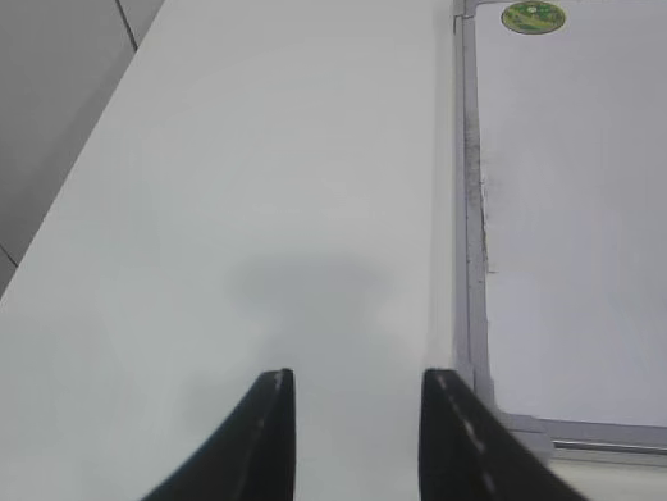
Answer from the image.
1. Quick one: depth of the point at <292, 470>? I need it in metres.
0.117 metres
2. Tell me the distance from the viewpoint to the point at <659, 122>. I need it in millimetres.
450 millimetres
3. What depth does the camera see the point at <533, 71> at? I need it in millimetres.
505 millimetres
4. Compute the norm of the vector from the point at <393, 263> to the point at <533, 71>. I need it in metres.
0.219 metres
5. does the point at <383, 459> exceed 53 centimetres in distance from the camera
no
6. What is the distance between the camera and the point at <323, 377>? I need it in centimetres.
35.7 centimetres
